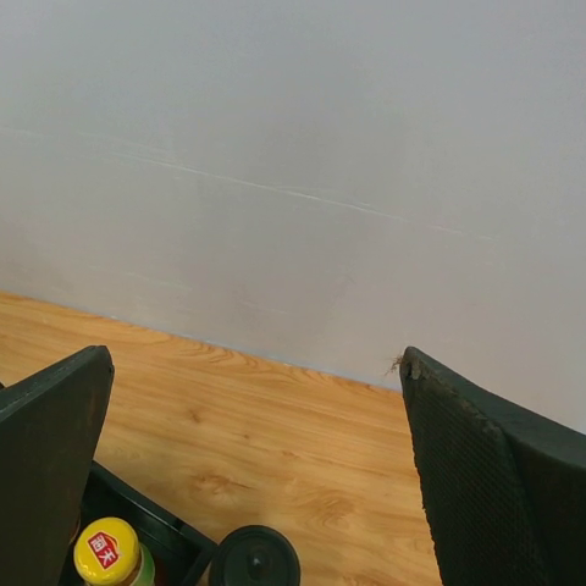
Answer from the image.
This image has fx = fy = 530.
Prompt: What's the remaining forward stroke to the jar lid at x=255, y=556? [millimeters] A rough figure will do.
Response: Around 11 millimeters to go.

Prompt: Estimate how far the sauce bottle at x=112, y=556 sits to the left or right of the gripper tips. [millimeters] A rough figure will do.
Response: 78 millimeters to the left.

